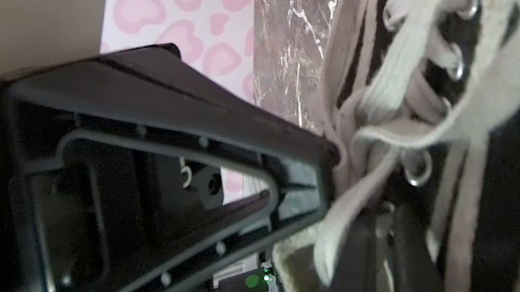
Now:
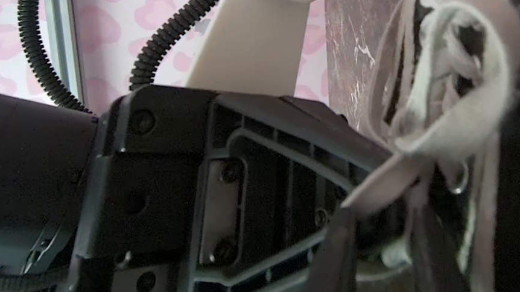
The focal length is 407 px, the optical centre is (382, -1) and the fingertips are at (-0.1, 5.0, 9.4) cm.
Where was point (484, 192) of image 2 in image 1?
[464, 192]
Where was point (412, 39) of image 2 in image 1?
[376, 15]
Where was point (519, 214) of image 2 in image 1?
[501, 217]
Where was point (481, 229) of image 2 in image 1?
[459, 231]
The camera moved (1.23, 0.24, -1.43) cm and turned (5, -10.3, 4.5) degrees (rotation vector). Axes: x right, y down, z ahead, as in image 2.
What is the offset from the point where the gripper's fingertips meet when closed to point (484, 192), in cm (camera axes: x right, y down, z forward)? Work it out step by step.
Match in image 1: (464, 192)
Lens distortion: small
With the camera's turn undone = (464, 192) rotated by (-5, 10.3, -4.5) degrees = (569, 240)
Parallax in x = 569 - 484 = 85 px
Pixels from centre = 569 - 382 = 187 px
Depth = (focal length * move right - pixels from centre * move ahead) / parallax = (407 * 1.23 - 187 * (-1.43)) / 85 = (500.61 - (-267.41)) / 85 = 768.02 / 85 = 9.0 cm
Right of the camera ≈ 2.3 cm
Down from the camera ≈ 4.0 cm
From the fingertips = (right, down, depth) - fingertips = (2.3, 4.0, 9.0) - (-0.1, 5.0, 9.4) = (2.4, -1.0, -0.4) cm
Would the fingertips close on that exact spot? maybe
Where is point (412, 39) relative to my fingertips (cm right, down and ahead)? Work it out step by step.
Match in image 1: (376, 15)
Lens distortion: small
With the camera's turn undone = (376, 15) rotated by (-5, 10.3, -4.5) degrees = (453, 49)
Parallax in x = 453 - 412 = 41 px
Pixels from centre = 453 - 382 = 71 px
Depth = (focal length * move right - pixels from centre * move ahead) / parallax = (407 * 1.23 - 71 * (-1.43)) / 41 = (500.61 - (-101.53)) / 41 = 602.14 / 41 = 14.7 cm
Right of the camera = (x - centre x) * depth / focal length = (412 - 382) * 14.7 / 407 = 1.1 cm
Down from the camera = (y - centre y) * depth / focal length = (39 - (-1)) * 14.7 / 407 = 1.4 cm
From the fingertips = (right, down, depth) - fingertips = (1.1, 1.4, 14.7) - (-0.1, 5.0, 9.4) = (1.2, -3.6, 5.3) cm
Would the fingertips close on that exact spot? no
